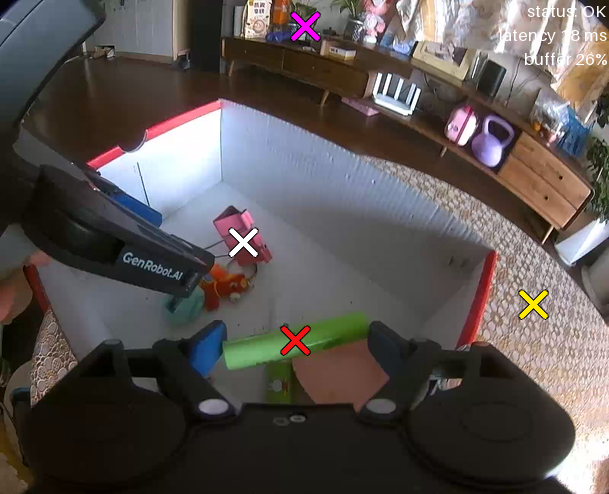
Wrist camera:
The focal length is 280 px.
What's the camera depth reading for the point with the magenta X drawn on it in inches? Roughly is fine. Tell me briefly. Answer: Somewhere near 58 inches.
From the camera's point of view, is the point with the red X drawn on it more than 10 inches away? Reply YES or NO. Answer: NO.
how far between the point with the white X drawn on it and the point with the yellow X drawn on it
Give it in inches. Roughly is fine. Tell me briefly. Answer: ~15 inches
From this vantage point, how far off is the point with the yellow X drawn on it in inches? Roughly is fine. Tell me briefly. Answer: Roughly 11 inches.
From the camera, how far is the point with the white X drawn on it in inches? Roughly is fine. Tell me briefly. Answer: Estimated at 9 inches.
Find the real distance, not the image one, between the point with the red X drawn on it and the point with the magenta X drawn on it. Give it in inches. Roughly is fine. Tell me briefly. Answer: The distance is about 85 inches.
